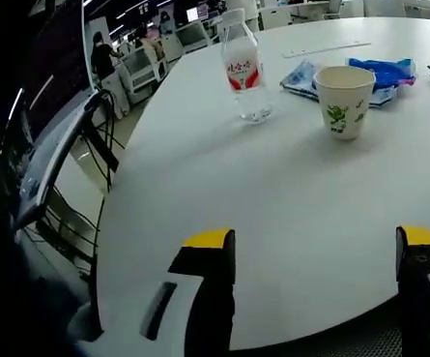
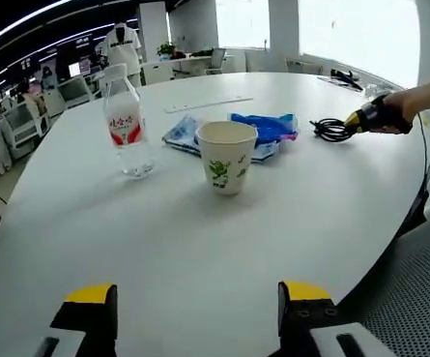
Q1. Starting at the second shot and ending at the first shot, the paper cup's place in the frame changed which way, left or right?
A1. Right

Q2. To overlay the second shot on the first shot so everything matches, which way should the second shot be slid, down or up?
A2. Up

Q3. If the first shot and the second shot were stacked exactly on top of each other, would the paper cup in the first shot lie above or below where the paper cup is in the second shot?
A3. Above

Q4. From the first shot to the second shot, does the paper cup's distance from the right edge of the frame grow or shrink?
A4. Grow

